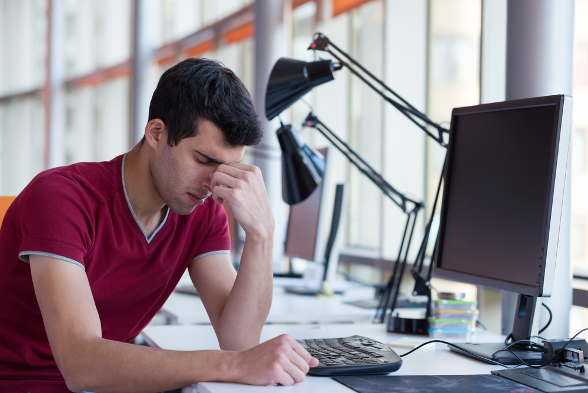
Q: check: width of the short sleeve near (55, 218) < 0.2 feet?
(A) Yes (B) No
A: B
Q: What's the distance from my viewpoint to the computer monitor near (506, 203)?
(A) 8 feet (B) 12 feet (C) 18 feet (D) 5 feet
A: D
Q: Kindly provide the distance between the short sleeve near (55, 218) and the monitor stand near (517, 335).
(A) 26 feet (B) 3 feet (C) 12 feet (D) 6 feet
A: B
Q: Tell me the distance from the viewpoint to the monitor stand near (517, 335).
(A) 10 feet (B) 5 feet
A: B
